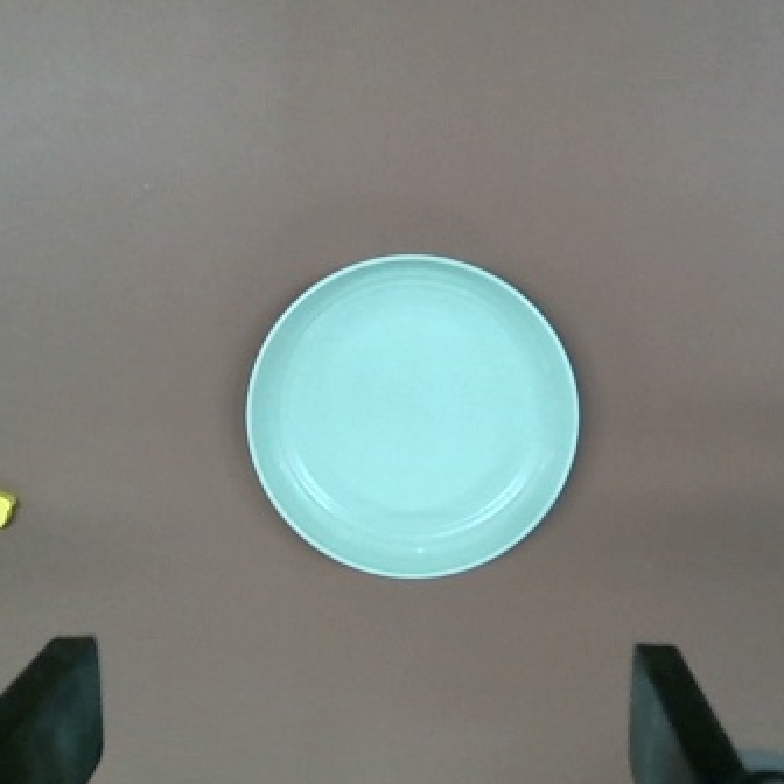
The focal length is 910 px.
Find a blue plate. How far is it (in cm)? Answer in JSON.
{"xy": [414, 388], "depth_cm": 55.8}
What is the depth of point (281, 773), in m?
0.601
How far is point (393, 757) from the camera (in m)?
0.598
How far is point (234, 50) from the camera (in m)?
0.534
